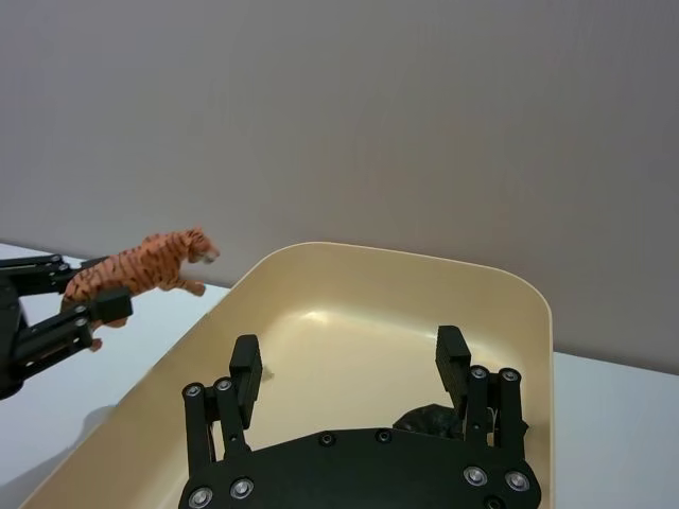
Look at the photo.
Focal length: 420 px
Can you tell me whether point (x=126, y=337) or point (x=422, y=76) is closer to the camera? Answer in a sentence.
Point (x=422, y=76) is closer to the camera.
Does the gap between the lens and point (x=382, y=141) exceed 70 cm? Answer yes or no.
No
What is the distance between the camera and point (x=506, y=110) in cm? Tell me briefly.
26.3 cm or so.
